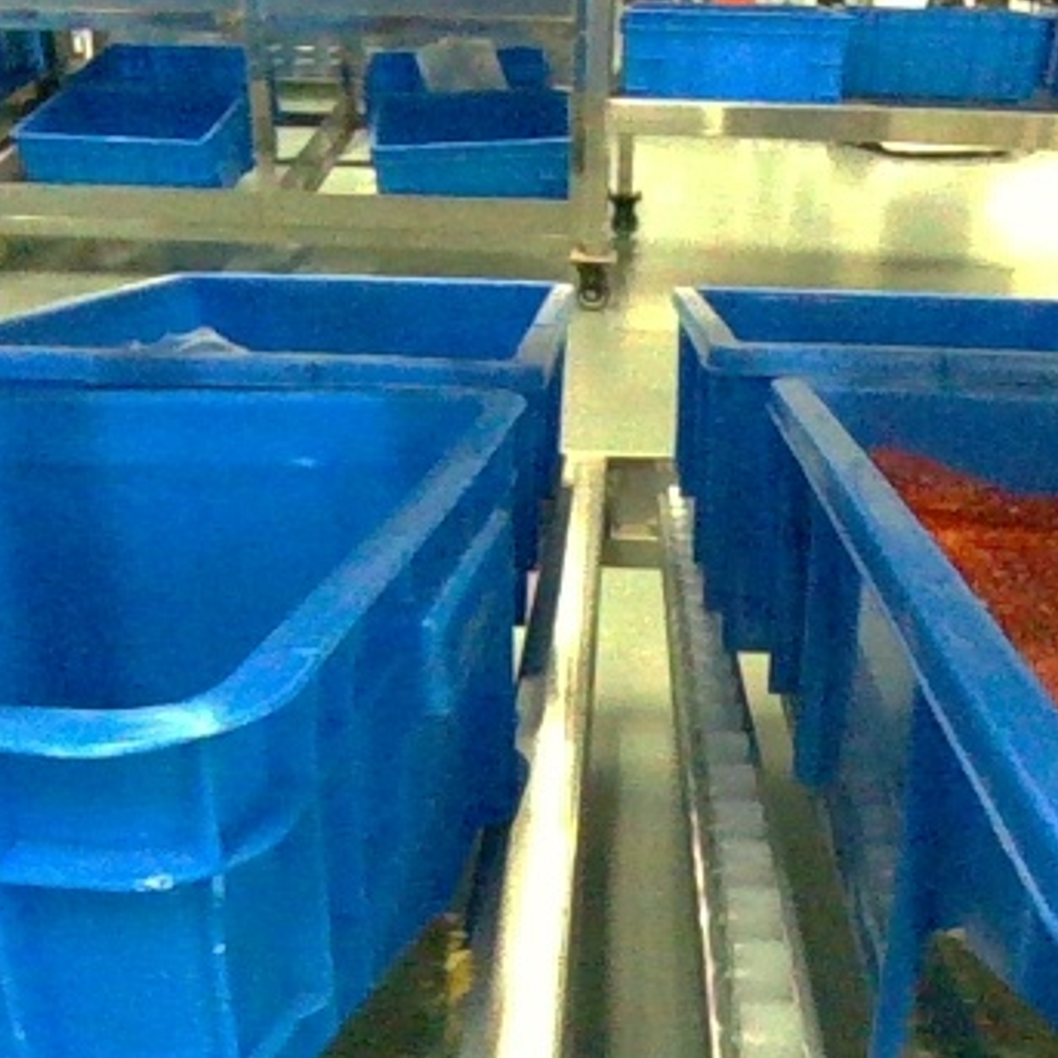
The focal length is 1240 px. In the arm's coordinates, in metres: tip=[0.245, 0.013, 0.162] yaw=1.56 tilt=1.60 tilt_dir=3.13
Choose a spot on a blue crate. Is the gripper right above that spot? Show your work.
Blue crate: at (16, 754)
Where the gripper would land: below the picture
Offset right in the picture ≈ -0.094 m
Offset up in the picture ≈ 0.086 m
Picture right, in the arm's axes = (cos(yaw), sin(yaw)) = (cos(1.56), sin(1.56)) = (0.011, 1.000)
Picture up, in the arm's axes = (-sin(yaw), cos(yaw)) = (-1.000, 0.011)
Move = offset right × picture right + offset up × picture up = -0.094 × (0.011, 1.000) + 0.086 × (-1.000, 0.011) = (-0.087, -0.093) m
New position = tip + move = (0.245, 0.013) + (-0.087, -0.093) = (0.158, -0.080) m
Length of the move = √((-0.087)² + (-0.093)²) = 0.127 m
Lined up (within 0.02 m)? 0.127 ≥ 0.02, so no
